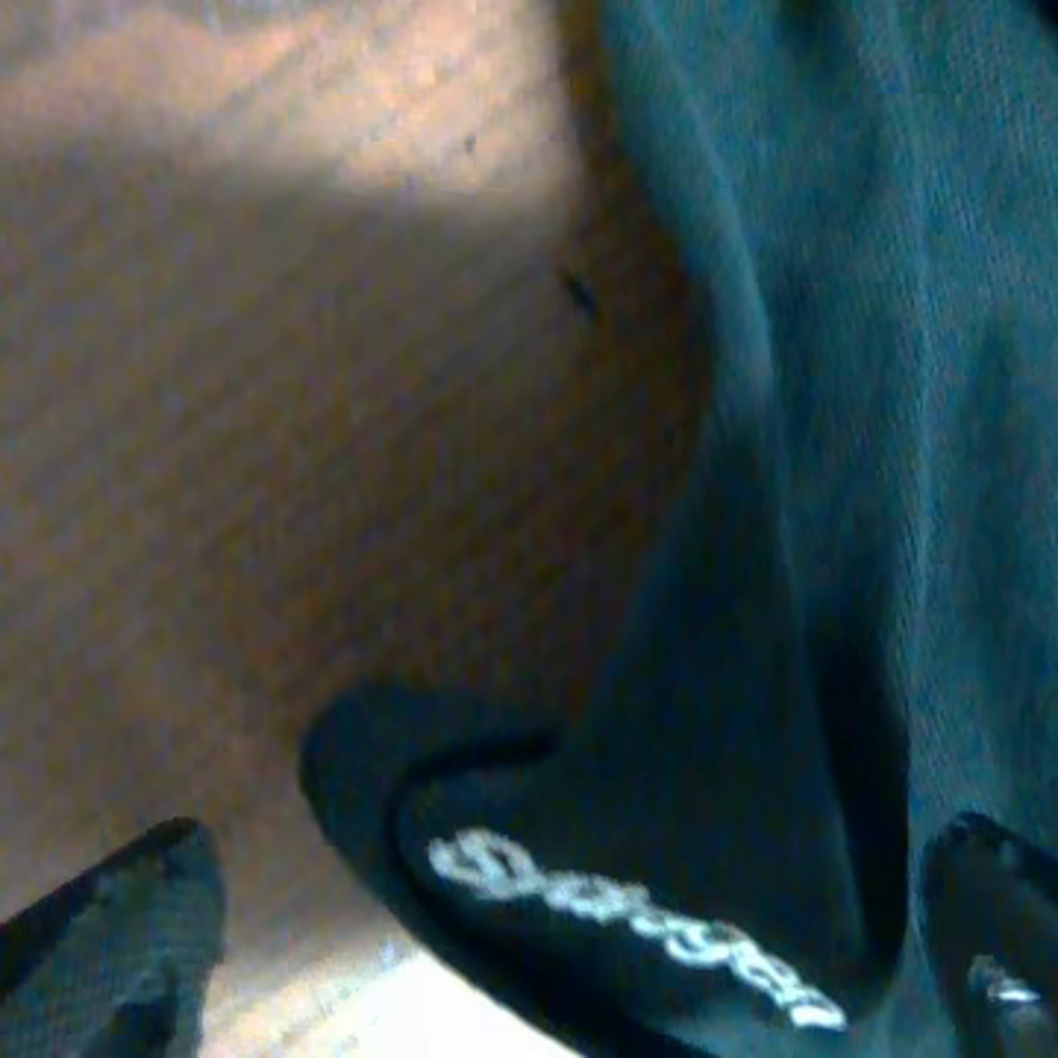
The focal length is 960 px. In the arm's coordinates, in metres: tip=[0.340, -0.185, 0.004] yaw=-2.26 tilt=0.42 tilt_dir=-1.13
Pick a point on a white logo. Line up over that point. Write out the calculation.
White logo: pixel (483, 862)
Where the gripper would land: (568, 867)
Offset right in the image ≈ -0.009 m
Offset up in the image ≈ 0.005 m
Image right, in the arm's axes = (cos(yaw), sin(yaw)) = (cos(-2.26), sin(-2.26)) = (-0.636, -0.772)
Image up, in the arm's axes = (-sin(yaw), cos(yaw)) = (0.772, -0.636)
Move = offset right · image right + offset up · image up = -0.009 · (-0.636, -0.772) + 0.005 · (0.772, -0.636) = (0.010, 0.004) m
Target = tip + move = (0.340, -0.185) + (0.010, 0.004) = (0.350, -0.181) m
Length of the move = √(0.010² + 0.004²) = 0.011 m
Lined up before moving (within 0.02 m)? 0.011 < 0.02, so yes
